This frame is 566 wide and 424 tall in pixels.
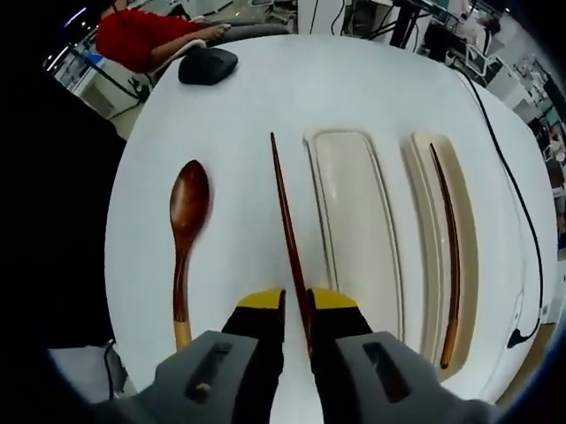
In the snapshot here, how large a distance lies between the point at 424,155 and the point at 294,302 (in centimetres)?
16.2

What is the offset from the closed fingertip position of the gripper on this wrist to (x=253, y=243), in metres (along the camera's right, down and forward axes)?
(-0.040, -0.028, 0.005)

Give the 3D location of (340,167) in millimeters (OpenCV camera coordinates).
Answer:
(38, -31, 145)

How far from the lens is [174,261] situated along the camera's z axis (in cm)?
13.1

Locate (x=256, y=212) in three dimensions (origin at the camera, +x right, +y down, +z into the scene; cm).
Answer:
(-2.8, 0.4, 13.9)

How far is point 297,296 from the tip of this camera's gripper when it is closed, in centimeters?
1.3

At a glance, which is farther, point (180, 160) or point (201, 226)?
point (180, 160)

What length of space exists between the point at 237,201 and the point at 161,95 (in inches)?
9.02

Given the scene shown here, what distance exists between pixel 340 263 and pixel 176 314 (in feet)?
0.452

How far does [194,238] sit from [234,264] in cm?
3.9

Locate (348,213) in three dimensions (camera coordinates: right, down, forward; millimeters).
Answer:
(41, 5, 135)

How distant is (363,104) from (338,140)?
6.0cm

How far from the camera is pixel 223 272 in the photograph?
0.128m

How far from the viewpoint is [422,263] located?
120 millimetres

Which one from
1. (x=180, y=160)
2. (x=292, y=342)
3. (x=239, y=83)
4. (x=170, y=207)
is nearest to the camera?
(x=292, y=342)

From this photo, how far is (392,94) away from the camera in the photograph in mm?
168

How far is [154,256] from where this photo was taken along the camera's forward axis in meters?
0.132

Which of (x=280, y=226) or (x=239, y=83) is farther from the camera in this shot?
(x=239, y=83)

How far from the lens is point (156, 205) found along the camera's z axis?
0.145 m

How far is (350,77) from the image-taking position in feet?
0.576

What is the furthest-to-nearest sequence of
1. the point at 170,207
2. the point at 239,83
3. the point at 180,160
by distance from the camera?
the point at 239,83 > the point at 180,160 > the point at 170,207

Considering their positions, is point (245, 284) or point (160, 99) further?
point (160, 99)

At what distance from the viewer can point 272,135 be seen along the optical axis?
6.14 inches

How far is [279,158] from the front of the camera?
15.0 cm

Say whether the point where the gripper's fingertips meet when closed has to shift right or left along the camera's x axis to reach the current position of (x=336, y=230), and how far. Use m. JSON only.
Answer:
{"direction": "right", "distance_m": 0.020}

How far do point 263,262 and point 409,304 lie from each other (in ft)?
0.397

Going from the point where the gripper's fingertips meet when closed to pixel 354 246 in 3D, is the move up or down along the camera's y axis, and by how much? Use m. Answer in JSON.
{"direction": "up", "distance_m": 0.027}
